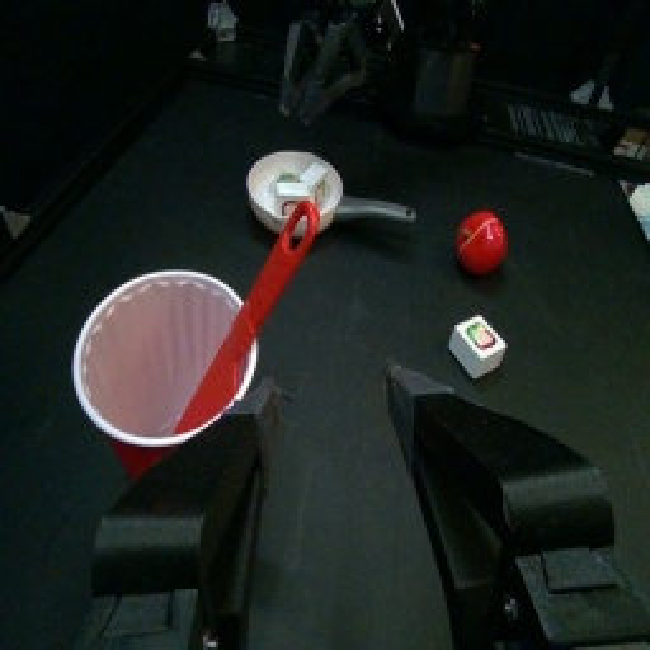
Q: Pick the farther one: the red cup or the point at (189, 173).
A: the point at (189, 173)
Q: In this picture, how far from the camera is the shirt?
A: This photo doesn't show any shirt.
